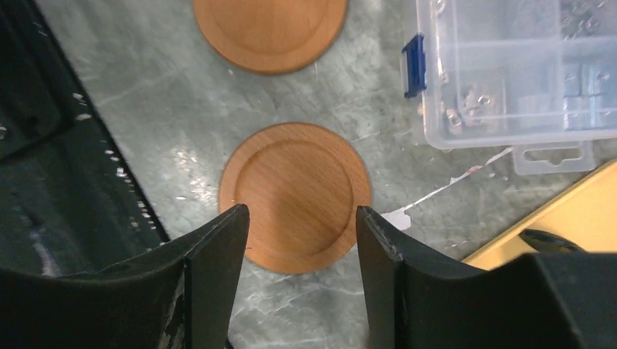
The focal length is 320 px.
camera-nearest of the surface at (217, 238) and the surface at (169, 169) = the surface at (217, 238)
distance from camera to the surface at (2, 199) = 18 cm
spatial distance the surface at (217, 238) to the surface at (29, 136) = 16 cm
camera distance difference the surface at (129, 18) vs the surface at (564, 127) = 3 cm
